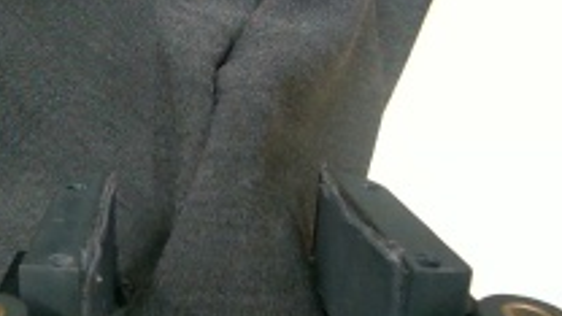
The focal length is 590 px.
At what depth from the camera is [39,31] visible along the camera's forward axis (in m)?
0.15

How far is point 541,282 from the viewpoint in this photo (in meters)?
0.15

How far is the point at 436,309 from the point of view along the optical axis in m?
0.08

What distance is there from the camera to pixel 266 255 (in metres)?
0.10

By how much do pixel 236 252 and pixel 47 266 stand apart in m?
0.04

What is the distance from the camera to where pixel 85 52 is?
0.14m

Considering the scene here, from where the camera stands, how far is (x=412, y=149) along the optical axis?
0.15 meters

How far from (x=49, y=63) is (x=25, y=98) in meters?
0.01

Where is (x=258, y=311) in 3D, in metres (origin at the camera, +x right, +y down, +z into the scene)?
(-0.004, 0.025, 0.094)

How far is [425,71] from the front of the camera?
168 mm

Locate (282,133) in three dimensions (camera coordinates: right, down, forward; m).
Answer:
(0.000, -0.005, 0.114)

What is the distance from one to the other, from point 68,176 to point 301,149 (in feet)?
0.16

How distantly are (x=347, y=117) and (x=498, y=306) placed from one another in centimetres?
7.0

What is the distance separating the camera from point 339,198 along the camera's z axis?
0.10 m

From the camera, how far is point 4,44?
14.5 centimetres

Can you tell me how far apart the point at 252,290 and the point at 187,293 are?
11 mm

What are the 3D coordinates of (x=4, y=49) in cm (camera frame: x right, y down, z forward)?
(-7.2, -2.9, 14.4)
